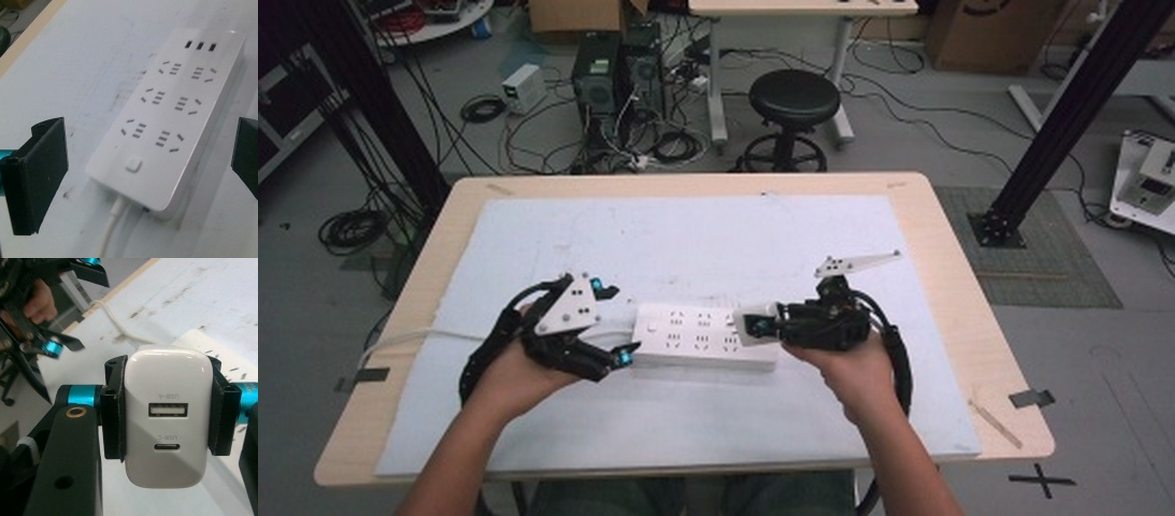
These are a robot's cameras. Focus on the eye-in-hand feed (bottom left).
Would the white USB charger at (169,419) make it through a 2 cm-wide passage? Return a boolean.
=> False
length the white USB charger at (169,419) please
=> Approx. 5.7 cm.
